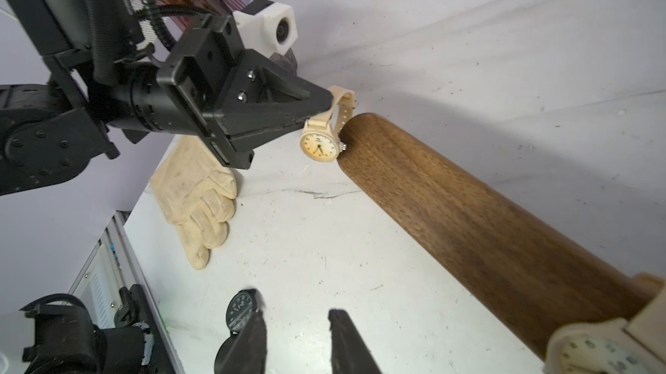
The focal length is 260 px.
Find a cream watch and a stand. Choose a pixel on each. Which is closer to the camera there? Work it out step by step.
Cream watch: pixel (320, 146), depth ≈ 18.9 cm
Stand: pixel (469, 224), depth ≈ 14.1 cm
Compare the depths: 14.1 < 18.9
Closer: stand
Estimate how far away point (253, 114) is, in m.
0.176
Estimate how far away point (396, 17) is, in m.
0.320
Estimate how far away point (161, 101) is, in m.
0.195
